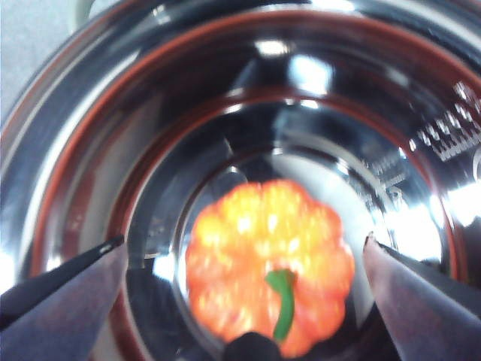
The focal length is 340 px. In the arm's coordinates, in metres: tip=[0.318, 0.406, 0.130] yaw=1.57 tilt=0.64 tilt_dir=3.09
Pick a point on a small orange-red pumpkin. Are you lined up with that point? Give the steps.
Small orange-red pumpkin: at (270, 265)
Going straight down, the gripper lands at: (245, 245)
Error right in the picture ≈ 0.010 m
Error up in the picture ≈ -0.008 m
Picture right, in the arm's axes = (cos(yaw), sin(yaw)) = (cos(1.57), sin(1.57)) = (0.001, 1.000)
Picture up, in the arm's axes = (-sin(yaw), cos(yaw)) = (-1.000, 0.001)
Move = error right · picture right + error up · picture up = 0.010 · (0.001, 1.000) + (-0.008) · (-1.000, 0.001) = (0.008, 0.010) m
Goal = tip + move = (0.318, 0.406) + (0.008, 0.010) = (0.326, 0.416) m
Length of the move = √(0.008² + 0.010²) = 0.013 m
Lined up (within 0.02 m)? 0.013 < 0.02, so yes
